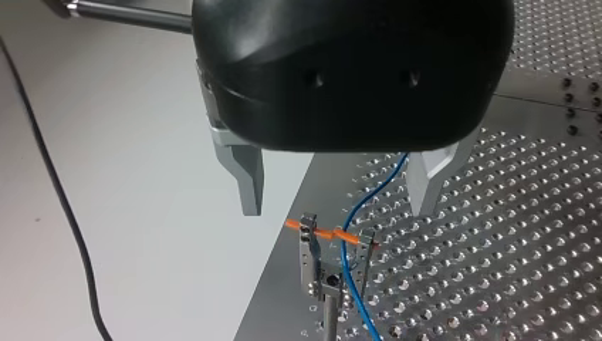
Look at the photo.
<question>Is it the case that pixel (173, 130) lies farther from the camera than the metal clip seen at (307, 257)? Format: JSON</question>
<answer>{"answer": true}</answer>
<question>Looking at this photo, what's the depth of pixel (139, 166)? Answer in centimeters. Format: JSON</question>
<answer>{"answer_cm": 45}</answer>
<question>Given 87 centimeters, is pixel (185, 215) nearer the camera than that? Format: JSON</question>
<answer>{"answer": true}</answer>
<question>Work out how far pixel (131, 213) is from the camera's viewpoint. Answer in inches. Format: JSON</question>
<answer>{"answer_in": 16}</answer>
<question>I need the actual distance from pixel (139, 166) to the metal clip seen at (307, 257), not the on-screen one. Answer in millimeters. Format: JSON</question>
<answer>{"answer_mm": 313}</answer>
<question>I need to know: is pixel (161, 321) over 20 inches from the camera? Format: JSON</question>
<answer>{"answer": false}</answer>
